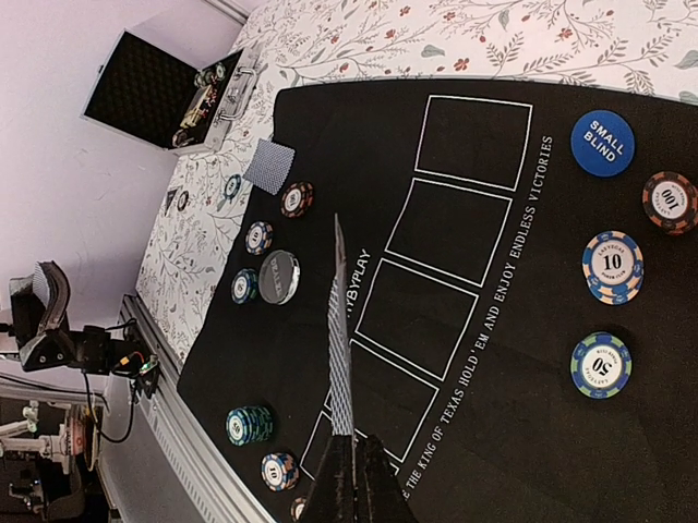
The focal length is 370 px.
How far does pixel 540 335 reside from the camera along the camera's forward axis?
0.227 m

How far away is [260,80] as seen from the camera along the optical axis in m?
0.571

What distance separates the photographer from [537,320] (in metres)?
0.230

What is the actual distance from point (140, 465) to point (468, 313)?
2.308 feet

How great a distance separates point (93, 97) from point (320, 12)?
0.460 m

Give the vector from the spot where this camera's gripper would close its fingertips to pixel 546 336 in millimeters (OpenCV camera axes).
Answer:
(130, -1, 130)

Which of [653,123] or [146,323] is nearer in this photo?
[653,123]

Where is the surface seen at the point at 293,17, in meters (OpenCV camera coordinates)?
(-0.102, -0.433, 0.564)

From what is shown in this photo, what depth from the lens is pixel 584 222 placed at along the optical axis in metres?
0.221

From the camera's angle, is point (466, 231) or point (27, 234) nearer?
point (466, 231)

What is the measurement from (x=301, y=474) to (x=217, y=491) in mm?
178

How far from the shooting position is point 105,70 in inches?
21.84

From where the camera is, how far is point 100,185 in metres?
0.676

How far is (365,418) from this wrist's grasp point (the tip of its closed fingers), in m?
0.221

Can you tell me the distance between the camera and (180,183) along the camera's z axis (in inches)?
26.88

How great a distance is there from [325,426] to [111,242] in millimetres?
693

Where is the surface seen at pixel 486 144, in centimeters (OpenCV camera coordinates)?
(10.9, -9.3, 27.6)

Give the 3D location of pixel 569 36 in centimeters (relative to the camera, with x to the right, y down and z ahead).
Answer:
(19.3, -19.7, 24.7)

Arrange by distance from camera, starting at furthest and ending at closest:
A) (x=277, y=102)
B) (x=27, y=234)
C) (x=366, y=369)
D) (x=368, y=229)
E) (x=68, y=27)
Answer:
(x=27, y=234) → (x=68, y=27) → (x=277, y=102) → (x=368, y=229) → (x=366, y=369)

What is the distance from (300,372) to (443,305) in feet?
0.540

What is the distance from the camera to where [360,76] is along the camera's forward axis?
0.406m

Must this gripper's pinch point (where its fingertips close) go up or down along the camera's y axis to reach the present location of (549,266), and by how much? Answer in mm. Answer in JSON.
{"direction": "up", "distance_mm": 48}

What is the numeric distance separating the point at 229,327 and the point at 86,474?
6.245 feet

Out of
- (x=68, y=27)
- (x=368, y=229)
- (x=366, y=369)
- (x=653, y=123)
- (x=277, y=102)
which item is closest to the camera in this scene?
(x=653, y=123)

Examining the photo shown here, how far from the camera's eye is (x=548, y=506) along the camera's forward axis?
0.189 m

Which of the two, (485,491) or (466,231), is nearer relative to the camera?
(485,491)

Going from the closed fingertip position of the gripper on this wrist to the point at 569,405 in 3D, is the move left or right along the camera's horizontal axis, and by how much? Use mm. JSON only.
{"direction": "right", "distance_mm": 141}
